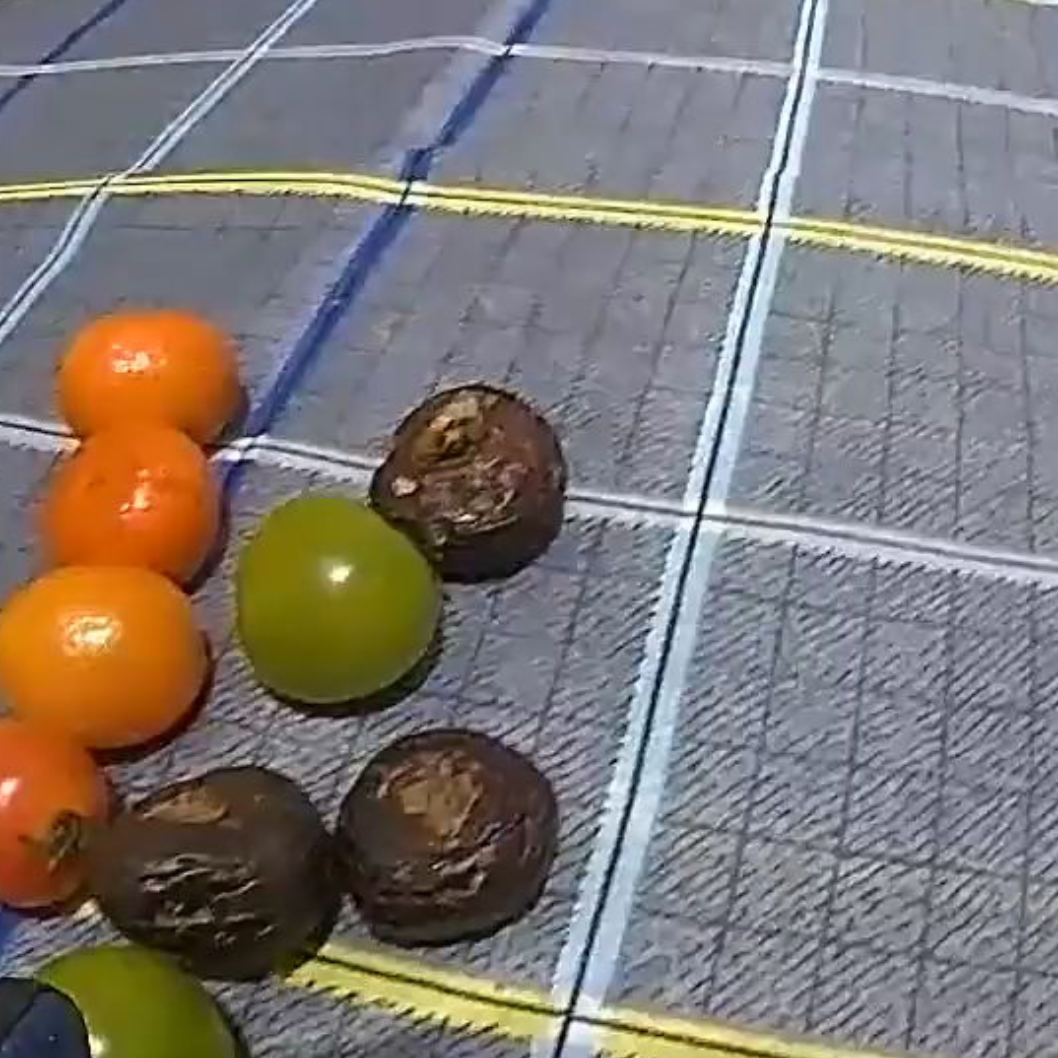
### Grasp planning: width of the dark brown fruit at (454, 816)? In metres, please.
About 0.033 m across.

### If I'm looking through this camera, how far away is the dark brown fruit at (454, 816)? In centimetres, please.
Looks like 18.1 cm.

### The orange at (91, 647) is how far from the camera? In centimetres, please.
Looks like 19.7 cm.

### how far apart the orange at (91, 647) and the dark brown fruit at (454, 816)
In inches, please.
About 2.8 in.

